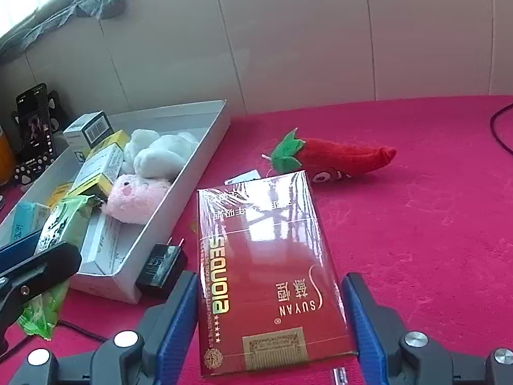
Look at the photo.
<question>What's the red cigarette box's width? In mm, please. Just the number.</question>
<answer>48</answer>
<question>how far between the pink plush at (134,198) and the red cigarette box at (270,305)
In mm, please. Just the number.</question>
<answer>222</answer>
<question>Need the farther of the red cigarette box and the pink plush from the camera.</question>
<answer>pink plush</answer>
